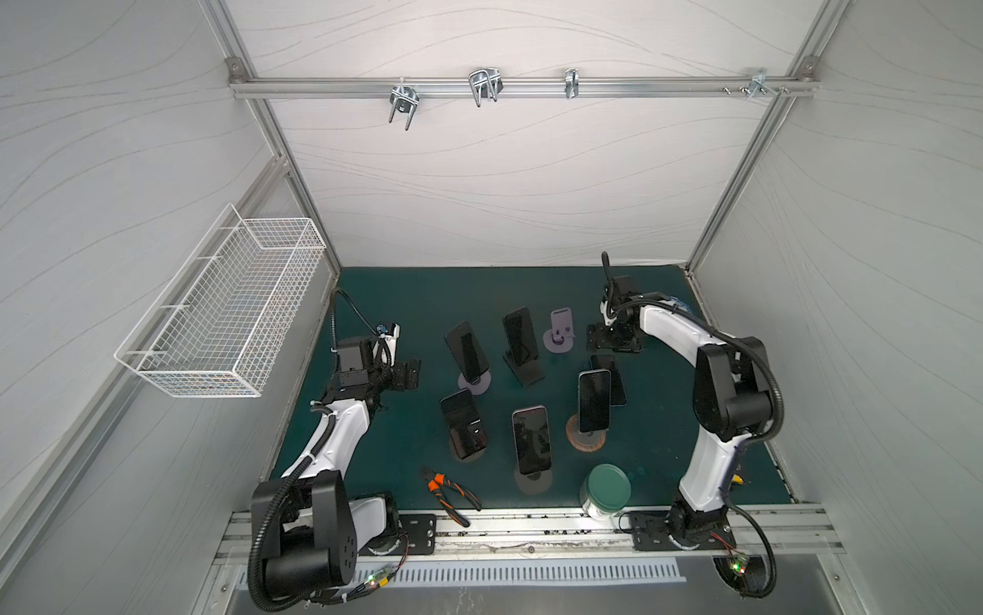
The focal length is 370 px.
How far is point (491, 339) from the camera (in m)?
0.918
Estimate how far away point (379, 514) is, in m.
0.628
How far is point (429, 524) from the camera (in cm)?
76.4
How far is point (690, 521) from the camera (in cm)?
66.3
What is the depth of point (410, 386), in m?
0.817
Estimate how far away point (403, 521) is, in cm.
76.0
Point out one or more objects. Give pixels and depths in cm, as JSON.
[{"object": "black square phone stand", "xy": [528, 369], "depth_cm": 99.3}, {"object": "white slotted cable duct", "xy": [617, 570], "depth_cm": 72.1}, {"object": "orange black pliers", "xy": [437, 482], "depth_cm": 81.0}, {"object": "green lid jar", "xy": [606, 487], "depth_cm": 71.4}, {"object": "lilac phone stand", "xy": [559, 339], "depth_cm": 100.7}]
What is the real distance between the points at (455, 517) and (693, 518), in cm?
44.4
